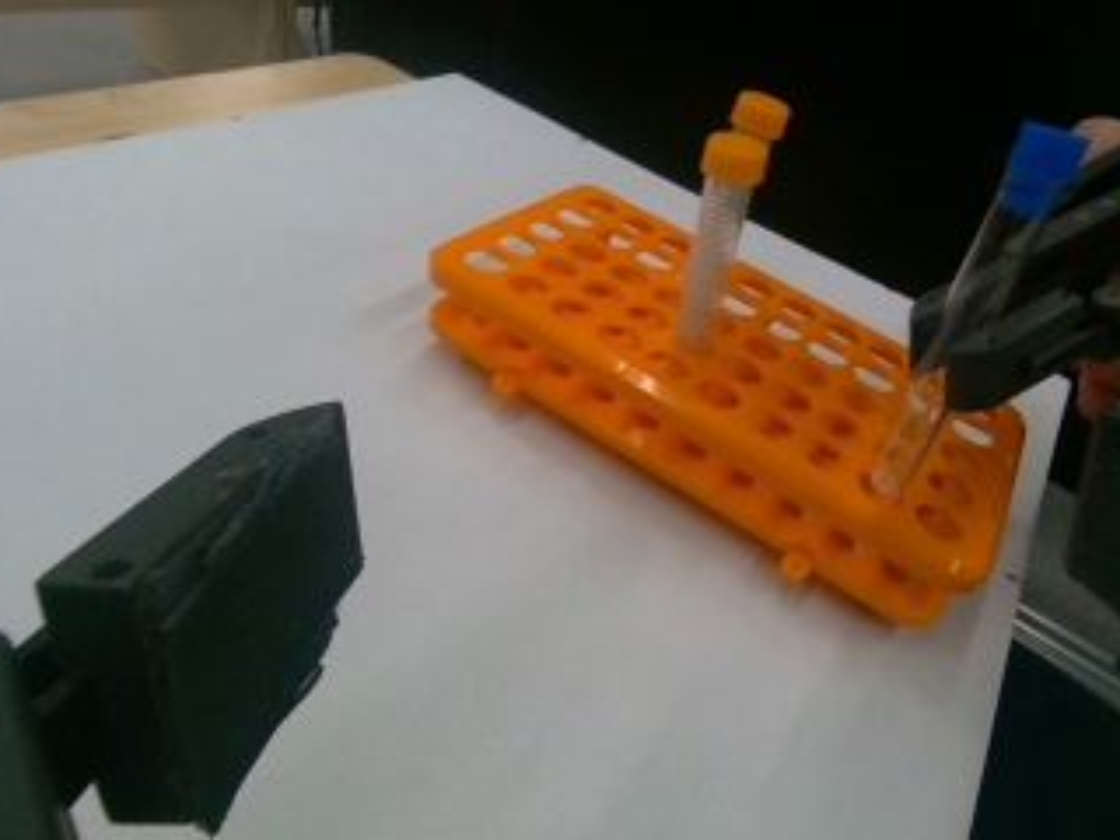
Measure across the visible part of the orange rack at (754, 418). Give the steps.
Real size ≈ 24.1 cm
Edge pixels: (450, 242), (996, 549)
Size in the image = √((996 − 450)² + (549 − 242)²) = 626 px
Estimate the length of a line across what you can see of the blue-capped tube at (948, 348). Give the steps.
Real size ≈ 12.1 cm
Edge pixels: (879, 487), (1058, 130)
Size in the image = √((1058 − 879)² + (487 − 130)²) = 399 px
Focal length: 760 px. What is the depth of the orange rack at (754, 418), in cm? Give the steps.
Depth = focal length × real size ÷ size in the image = 760 × 24.1 ÷ 626 = 29.3 cm
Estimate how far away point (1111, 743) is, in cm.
28.5
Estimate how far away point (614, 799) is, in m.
0.21
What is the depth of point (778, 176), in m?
1.10
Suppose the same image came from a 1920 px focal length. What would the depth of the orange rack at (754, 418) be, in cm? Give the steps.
Depth = focal length × real size ÷ size in the image = 1920 × 24.1 ÷ 626 = 73.9 cm
